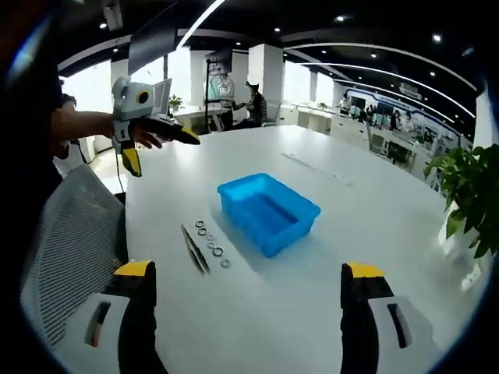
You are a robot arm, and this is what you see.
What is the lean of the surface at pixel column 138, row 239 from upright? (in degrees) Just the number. 90
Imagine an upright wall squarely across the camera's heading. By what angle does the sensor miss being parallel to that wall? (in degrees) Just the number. 32
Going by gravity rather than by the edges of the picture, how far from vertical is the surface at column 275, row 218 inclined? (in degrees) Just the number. 89
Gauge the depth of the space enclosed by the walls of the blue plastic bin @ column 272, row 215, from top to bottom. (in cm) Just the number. 5.2
